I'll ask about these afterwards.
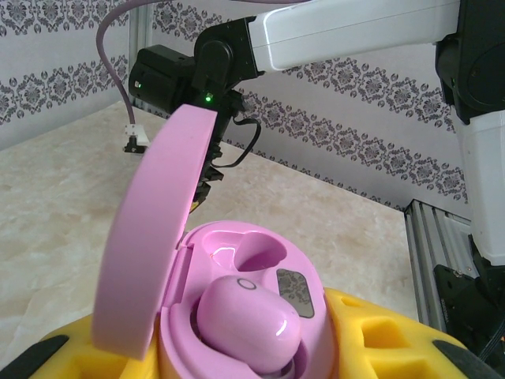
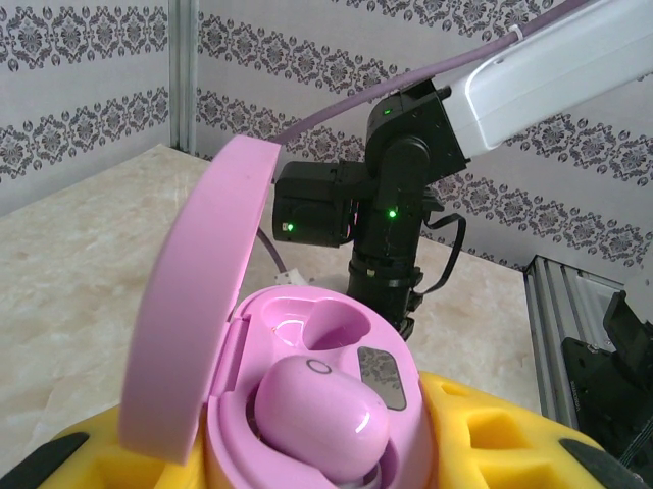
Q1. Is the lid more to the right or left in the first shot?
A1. Left

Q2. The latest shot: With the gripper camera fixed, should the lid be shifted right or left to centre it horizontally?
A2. Right

